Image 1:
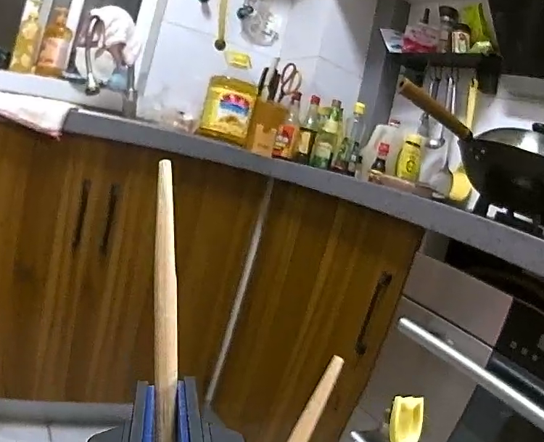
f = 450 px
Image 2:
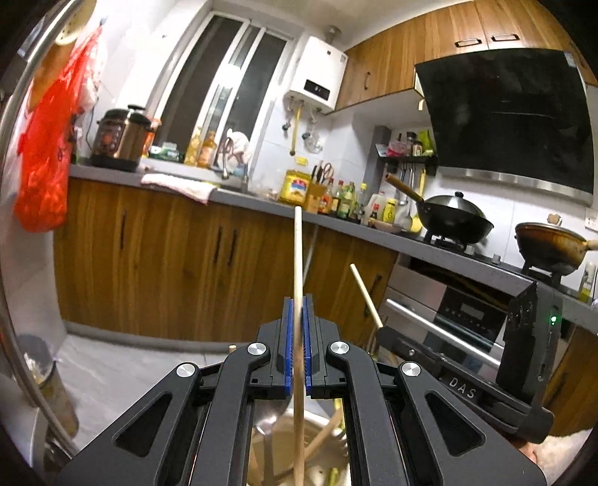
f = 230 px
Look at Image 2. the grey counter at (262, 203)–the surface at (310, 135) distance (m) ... 0.888
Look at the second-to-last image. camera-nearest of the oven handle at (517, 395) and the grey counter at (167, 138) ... oven handle
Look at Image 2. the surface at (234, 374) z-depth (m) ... 0.063
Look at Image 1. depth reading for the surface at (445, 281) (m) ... 0.657
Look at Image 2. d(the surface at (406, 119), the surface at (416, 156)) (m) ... 0.281
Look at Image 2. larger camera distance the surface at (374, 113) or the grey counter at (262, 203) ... surface at (374, 113)
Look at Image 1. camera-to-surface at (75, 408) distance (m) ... 0.987
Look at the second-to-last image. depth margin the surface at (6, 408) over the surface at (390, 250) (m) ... 0.126
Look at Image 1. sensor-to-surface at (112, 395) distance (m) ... 1.032
